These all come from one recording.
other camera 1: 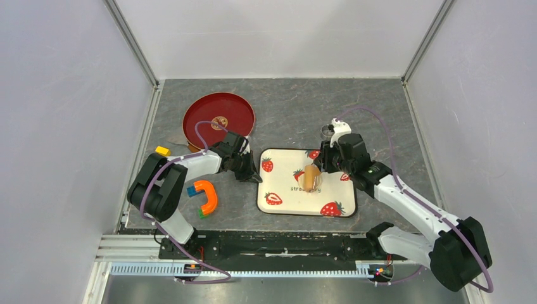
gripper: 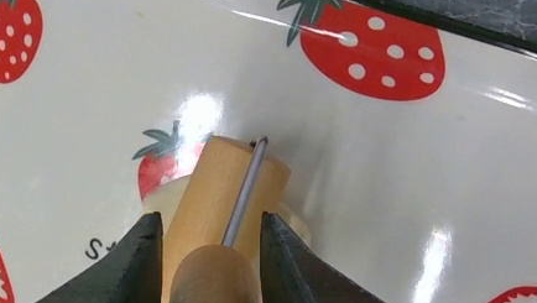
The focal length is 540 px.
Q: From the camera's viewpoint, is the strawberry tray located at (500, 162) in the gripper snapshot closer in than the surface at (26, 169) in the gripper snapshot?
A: Yes
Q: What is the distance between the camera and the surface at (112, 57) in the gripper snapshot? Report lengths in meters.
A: 0.277 m
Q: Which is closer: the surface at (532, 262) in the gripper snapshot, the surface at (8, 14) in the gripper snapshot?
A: The surface at (532, 262) in the gripper snapshot
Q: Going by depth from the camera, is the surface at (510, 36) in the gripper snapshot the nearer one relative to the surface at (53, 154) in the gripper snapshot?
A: Yes
